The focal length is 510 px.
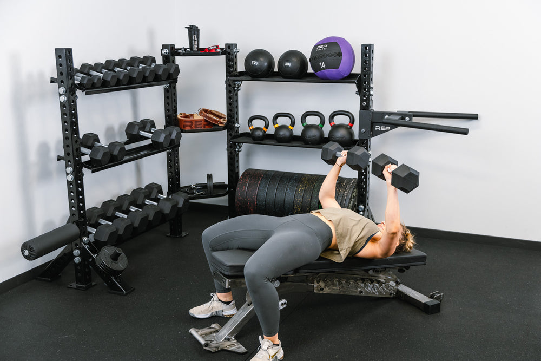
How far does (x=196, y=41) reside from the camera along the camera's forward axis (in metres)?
3.59

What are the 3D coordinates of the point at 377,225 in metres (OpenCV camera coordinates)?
(0.55, 0.23, 2.62)

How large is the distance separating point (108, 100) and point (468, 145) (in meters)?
2.53

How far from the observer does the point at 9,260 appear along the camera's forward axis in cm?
294

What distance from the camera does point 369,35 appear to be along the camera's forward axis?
3.66 meters

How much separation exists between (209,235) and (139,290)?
28.8 inches

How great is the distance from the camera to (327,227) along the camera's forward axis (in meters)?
2.49

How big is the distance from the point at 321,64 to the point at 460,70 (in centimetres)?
100

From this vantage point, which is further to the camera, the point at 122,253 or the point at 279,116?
the point at 279,116

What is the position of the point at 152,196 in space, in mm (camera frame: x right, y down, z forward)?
(-825, 110, 3568)

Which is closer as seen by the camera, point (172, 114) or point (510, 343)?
point (510, 343)

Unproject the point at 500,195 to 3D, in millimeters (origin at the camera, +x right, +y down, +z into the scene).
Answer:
(1604, 106, 3570)

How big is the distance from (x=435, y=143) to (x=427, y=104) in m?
0.28

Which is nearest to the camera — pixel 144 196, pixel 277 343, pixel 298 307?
pixel 277 343

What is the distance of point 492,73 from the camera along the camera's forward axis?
135 inches

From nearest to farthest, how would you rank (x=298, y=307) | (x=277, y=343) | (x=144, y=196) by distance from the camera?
(x=277, y=343), (x=298, y=307), (x=144, y=196)

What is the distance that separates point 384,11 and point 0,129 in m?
2.58

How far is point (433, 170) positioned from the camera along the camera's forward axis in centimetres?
370

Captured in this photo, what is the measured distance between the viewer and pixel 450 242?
146 inches

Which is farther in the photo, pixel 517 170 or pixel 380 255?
pixel 517 170

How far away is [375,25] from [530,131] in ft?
4.20

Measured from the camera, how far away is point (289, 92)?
397 cm

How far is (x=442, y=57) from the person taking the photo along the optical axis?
3.52 meters
